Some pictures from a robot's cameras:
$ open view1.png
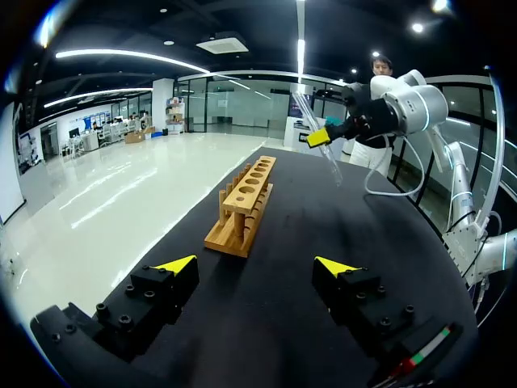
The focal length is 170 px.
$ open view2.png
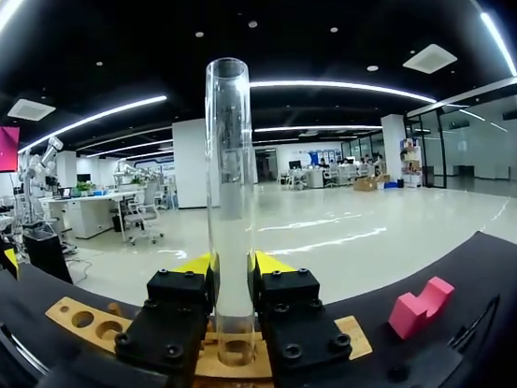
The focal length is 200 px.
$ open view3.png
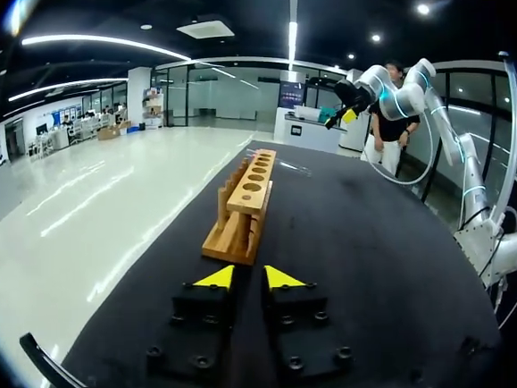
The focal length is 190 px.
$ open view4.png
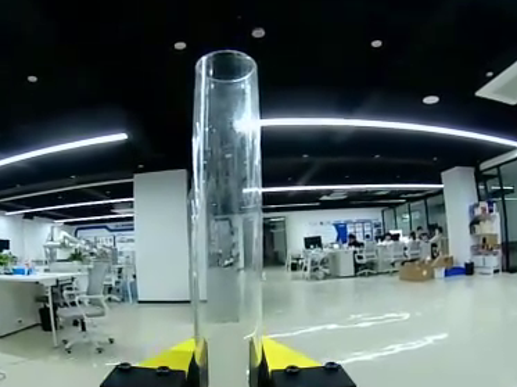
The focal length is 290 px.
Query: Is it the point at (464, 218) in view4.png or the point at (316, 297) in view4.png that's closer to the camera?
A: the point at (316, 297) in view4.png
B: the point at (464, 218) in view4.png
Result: A: the point at (316, 297) in view4.png
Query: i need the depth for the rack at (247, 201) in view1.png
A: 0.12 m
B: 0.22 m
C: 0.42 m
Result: B: 0.22 m
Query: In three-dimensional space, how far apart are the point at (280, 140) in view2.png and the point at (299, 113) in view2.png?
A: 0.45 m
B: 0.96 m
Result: B: 0.96 m
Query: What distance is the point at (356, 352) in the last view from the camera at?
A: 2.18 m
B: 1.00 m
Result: A: 2.18 m
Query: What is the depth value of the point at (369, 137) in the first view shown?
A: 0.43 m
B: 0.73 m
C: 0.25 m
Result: C: 0.25 m
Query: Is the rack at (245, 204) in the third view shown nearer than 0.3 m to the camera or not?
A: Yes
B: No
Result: A: Yes
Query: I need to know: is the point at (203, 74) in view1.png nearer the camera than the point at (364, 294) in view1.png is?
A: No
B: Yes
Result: A: No
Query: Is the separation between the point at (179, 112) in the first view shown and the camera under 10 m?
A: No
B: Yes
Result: B: Yes
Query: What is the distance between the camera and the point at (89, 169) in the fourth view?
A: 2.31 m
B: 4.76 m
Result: B: 4.76 m
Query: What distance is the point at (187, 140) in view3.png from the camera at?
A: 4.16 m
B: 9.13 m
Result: A: 4.16 m
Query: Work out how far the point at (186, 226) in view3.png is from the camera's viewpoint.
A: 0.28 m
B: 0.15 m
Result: A: 0.28 m
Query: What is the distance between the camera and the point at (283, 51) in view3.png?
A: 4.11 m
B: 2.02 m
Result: A: 4.11 m
